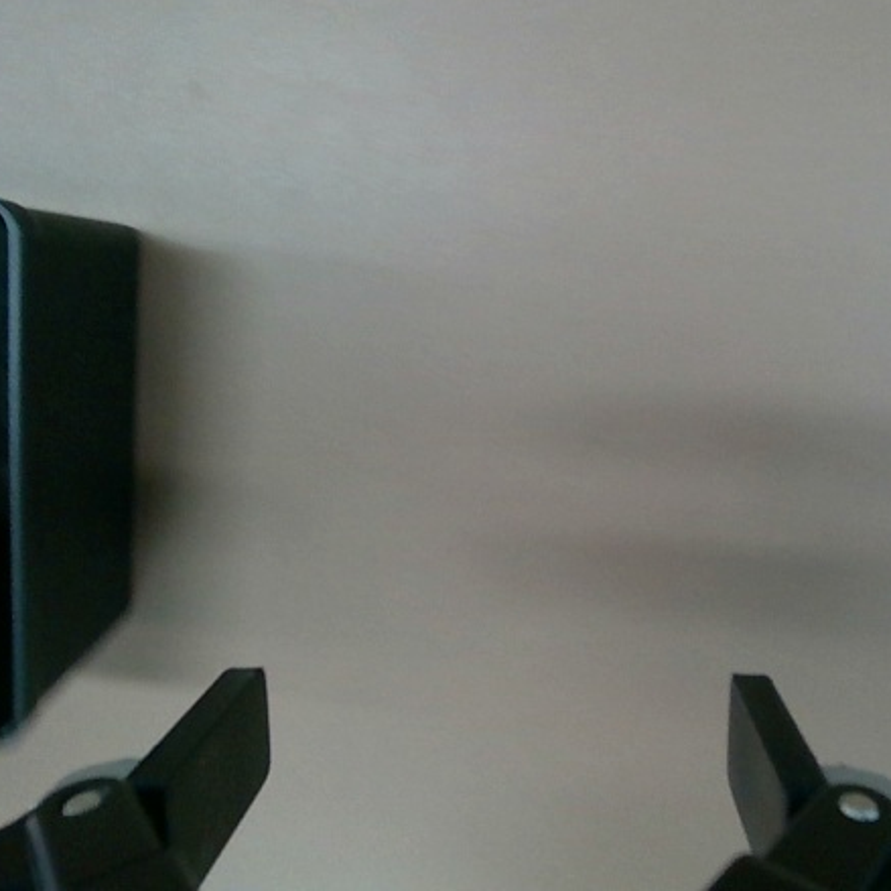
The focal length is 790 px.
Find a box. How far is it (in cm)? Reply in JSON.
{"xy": [19, 297], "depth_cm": 30.6}
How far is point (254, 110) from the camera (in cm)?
38.2
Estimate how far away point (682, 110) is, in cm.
37.5
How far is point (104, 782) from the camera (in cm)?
11.3
